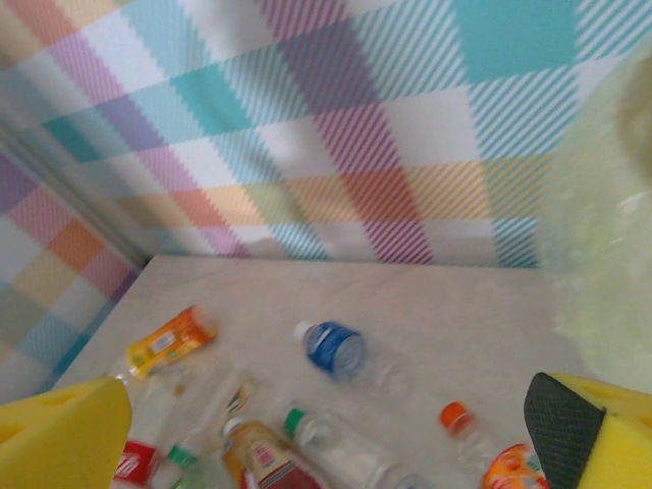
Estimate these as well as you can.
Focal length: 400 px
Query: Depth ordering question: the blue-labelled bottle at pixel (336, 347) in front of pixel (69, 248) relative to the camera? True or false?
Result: True.
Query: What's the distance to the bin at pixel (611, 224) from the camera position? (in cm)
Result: 18.0 cm.
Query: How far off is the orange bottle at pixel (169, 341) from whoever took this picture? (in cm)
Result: 60.6 cm.
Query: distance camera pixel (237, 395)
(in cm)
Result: 50.9 cm.
